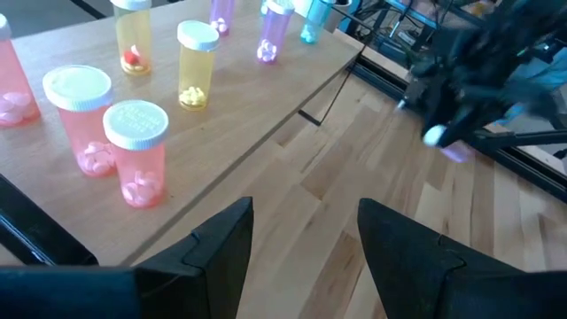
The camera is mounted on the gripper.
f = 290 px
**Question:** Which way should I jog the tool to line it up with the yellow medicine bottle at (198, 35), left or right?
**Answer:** left

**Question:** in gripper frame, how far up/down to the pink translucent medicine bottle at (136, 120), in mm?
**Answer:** up 29 mm

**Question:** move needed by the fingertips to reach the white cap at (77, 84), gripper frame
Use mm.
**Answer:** left 106 mm, then up 44 mm, then forward 39 mm

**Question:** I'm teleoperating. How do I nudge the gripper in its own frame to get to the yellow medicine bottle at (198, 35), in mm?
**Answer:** left 68 mm, then up 70 mm, then forward 108 mm

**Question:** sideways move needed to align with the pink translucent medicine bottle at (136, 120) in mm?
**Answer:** left 77 mm

